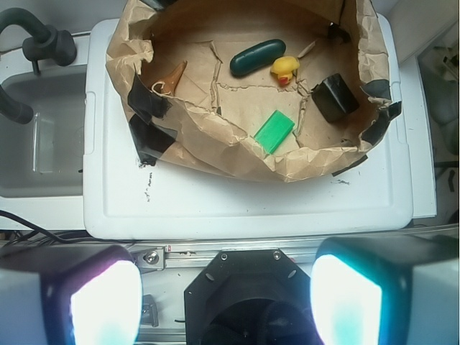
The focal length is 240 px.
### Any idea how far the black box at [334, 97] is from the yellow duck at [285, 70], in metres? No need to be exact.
0.07

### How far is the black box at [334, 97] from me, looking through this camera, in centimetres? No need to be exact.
26

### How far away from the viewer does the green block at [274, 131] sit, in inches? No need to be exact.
11

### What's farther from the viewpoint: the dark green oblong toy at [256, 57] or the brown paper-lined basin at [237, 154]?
dark green oblong toy

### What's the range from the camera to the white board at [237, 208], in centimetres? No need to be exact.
29

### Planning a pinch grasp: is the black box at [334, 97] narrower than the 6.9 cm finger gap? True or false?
True

